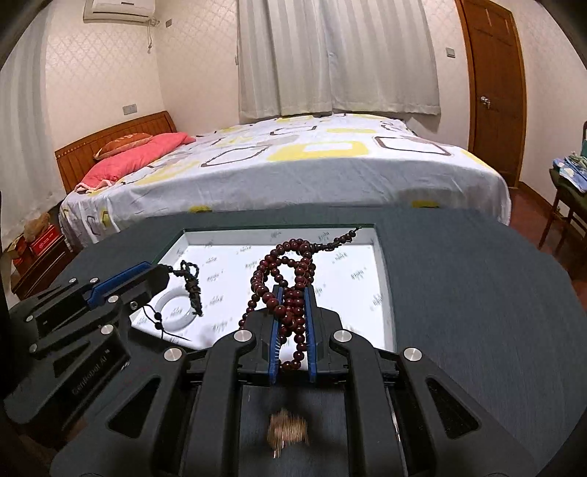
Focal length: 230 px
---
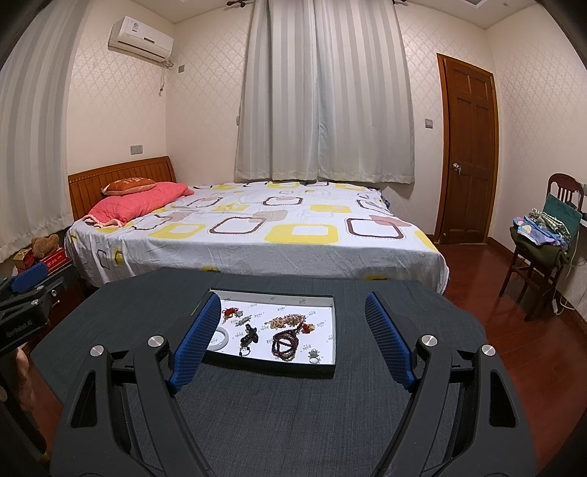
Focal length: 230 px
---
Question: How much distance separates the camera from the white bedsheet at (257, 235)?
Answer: Approx. 82.7 centimeters.

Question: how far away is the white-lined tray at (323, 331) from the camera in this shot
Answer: Approx. 45.8 centimeters.

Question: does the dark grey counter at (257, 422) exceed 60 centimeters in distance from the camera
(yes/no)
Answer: No.

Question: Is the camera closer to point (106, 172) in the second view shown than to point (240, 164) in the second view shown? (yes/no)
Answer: Yes.

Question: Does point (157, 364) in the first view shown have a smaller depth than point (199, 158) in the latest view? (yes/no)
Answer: Yes.

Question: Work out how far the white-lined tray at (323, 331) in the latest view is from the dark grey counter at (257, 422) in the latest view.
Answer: Approx. 24.7 centimeters.

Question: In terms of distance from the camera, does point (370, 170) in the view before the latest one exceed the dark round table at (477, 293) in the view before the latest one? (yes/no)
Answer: Yes.

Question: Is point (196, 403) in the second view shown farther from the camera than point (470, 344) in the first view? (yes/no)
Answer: Yes.

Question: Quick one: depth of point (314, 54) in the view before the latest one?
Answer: Approx. 129.6 centimeters.

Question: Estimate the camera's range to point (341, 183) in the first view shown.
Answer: Approx. 47.9 centimeters.

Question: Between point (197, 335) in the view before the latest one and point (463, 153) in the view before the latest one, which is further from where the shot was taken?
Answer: Point (463, 153) in the view before the latest one.

